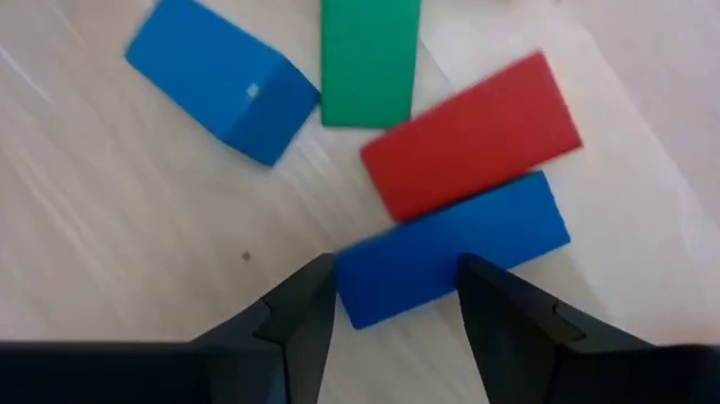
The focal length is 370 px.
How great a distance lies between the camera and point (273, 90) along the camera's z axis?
0.11 metres

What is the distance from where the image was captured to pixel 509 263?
110 mm

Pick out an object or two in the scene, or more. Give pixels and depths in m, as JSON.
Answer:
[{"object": "red bar", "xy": [472, 135], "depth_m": 0.109}, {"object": "blue bar", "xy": [394, 281], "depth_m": 0.115}, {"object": "blue block", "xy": [222, 77], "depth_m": 0.109}, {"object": "green bar", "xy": [369, 55], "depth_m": 0.114}]

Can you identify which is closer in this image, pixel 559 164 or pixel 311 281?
pixel 311 281

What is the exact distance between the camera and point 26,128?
130mm

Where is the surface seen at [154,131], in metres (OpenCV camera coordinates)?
(-0.072, -0.025, 0.129)

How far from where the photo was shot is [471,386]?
5.00 inches

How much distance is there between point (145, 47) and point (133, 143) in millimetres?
33

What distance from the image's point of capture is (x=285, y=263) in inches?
5.04

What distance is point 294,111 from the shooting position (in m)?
0.12

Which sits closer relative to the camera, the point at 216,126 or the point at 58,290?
the point at 216,126

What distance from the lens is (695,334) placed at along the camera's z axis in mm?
124

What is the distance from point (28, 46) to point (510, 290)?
0.17 m

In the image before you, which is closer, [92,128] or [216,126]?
[216,126]

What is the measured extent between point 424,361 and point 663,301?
84 mm

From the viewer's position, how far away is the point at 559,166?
4.88 inches

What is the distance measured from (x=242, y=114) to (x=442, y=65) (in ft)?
0.22

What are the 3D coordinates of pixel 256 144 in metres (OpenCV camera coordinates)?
(-0.032, -0.018, 0.114)
